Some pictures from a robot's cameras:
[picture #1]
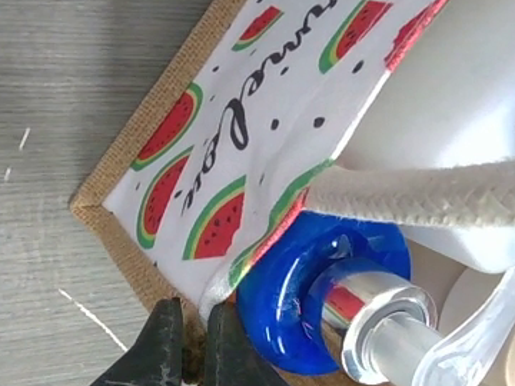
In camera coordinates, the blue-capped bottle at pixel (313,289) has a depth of 14.9 cm.
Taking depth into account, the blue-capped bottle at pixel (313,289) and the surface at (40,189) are 15.4 cm apart.
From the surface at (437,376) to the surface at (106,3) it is 20.1 cm.
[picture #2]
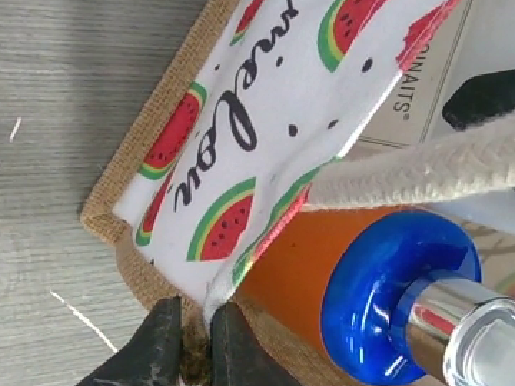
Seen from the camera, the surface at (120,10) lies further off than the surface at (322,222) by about 7.6 cm.
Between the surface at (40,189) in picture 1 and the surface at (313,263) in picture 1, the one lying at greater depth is the surface at (40,189) in picture 1.
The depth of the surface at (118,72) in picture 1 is 25.3 cm.
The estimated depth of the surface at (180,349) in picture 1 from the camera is 10.3 cm.
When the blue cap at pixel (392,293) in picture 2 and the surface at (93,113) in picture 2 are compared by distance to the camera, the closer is the blue cap at pixel (392,293) in picture 2.
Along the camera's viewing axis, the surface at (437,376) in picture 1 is 12.3 cm out.
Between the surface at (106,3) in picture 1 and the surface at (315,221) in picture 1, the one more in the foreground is the surface at (315,221) in picture 1.
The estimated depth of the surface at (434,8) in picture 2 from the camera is 13.6 cm.
